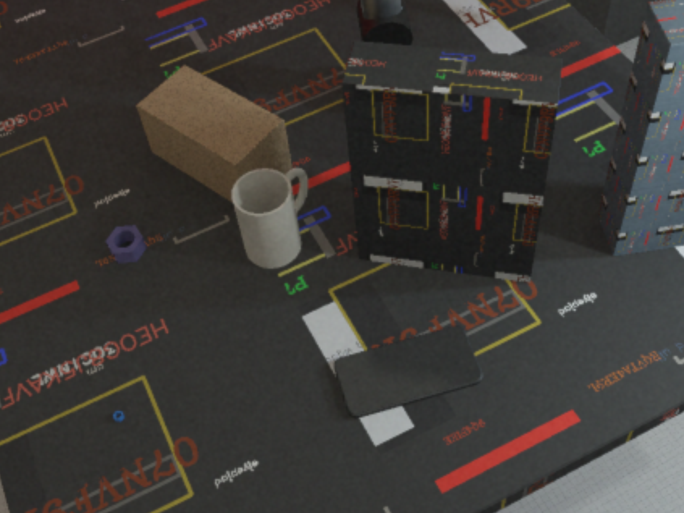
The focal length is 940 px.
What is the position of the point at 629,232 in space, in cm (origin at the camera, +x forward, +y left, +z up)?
(101.2, -30.6, 2.7)

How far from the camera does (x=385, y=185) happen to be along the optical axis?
3.106 feet

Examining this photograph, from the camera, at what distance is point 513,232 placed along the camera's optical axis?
3.170 ft

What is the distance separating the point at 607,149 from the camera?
1134mm

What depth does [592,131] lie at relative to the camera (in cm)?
115.2

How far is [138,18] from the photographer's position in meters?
1.338

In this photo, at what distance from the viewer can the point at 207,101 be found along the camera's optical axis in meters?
1.108

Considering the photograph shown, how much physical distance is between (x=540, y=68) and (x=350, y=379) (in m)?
0.367

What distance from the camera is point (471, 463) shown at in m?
0.923

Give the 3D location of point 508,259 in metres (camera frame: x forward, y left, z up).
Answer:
(1.007, -0.177, -0.003)

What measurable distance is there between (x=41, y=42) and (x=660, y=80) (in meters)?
0.885

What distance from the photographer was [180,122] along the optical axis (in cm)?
109.2

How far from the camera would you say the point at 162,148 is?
115.2 cm

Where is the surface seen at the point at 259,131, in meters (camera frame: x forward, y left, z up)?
(1.073, 0.096, 0.144)
